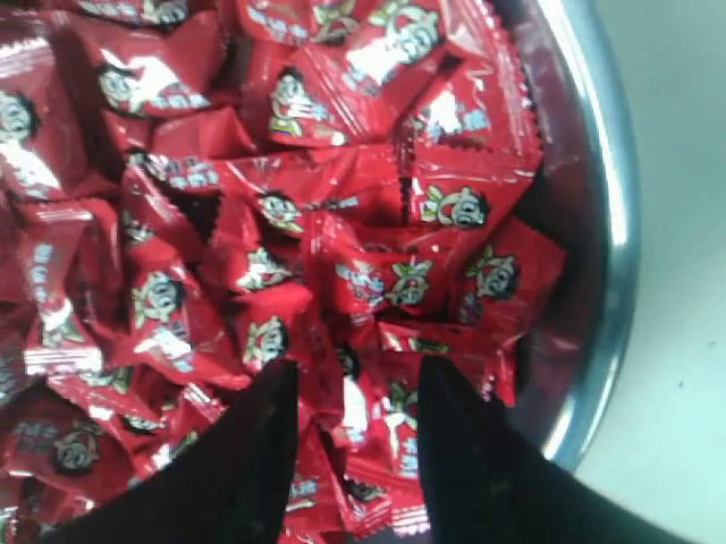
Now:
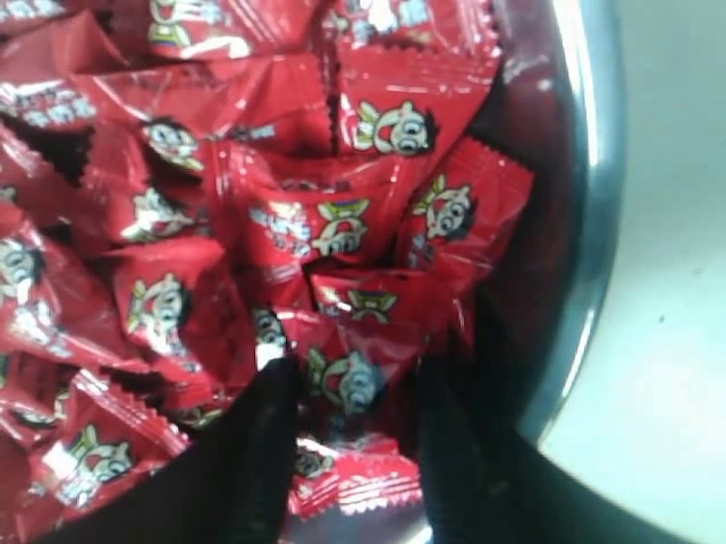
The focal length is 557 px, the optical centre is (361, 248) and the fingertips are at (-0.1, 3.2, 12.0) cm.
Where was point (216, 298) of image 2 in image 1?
[308, 336]
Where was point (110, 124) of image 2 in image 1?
[234, 196]
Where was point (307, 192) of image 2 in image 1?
[384, 253]
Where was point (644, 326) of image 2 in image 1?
[666, 390]
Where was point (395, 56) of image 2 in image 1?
[458, 152]
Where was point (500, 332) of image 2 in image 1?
[536, 384]
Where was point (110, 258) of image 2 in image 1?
[230, 304]
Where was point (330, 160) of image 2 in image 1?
[402, 229]
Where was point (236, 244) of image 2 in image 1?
[323, 293]
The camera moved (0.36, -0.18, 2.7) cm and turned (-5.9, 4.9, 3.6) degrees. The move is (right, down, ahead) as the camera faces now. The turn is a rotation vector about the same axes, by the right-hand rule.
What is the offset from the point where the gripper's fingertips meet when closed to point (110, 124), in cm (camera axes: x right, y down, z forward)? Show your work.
Same point in image 1: (234, 196)
Lens distortion: small
Without the rotation = (234, 196) rotated by (5.9, -4.9, -3.6) degrees = (175, 145)
Shift in x = 175 − 110 = 65 px
Pixels from centre = 175 − 361 = -186 px
Depth = (focal length × move right − pixels from centre × move ahead) / shift = (557 × 0.36 − (-186) × 2.7) / 65 = (200.52 − (-502.2)) / 65 = 702.72 / 65 = 10.8 cm
Right of the camera = (x − centre x) × depth / focal length = (110 − 361) × 10.8 / 557 = -4.9 cm
Down from the camera = (y − centre y) × depth / focal length = (124 − 248) × 10.8 / 557 = -2.4 cm
Offset = (right, down, depth) − fingertips = (-4.9, -2.4, 10.8) − (-0.1, 3.2, 12.0) = (-4.8, -5.6, -1.2) cm
Would closing now pinch that exact spot? no
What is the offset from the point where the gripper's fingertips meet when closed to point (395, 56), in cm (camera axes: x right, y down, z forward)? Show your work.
Same point in image 1: (458, 152)
Lens distortion: small
Without the rotation = (458, 152) rotated by (5.9, -4.9, -3.6) degrees = (403, 89)
Shift in y = 89 − 56 = 33 px
Pixels from centre = 89 − 248 = -159 px
Depth = (focal length × move down − pixels from centre × move ahead) / shift = (557 × (-0.18) − (-159) × 2.7) / 33 = (-100.26 − (-429.3)) / 33 = 329.04 / 33 = 10.0 cm
Right of the camera = (x − centre x) × depth / focal length = (395 − 361) × 10.0 / 557 = 0.6 cm
Down from the camera = (y − centre y) × depth / focal length = (56 − 248) × 10.0 / 557 = -3.4 cm
Offset = (right, down, depth) − fingertips = (0.6, -3.4, 10.0) − (-0.1, 3.2, 12.0) = (0.7, -6.6, -2.0) cm
Would closing now pinch that exact spot? no
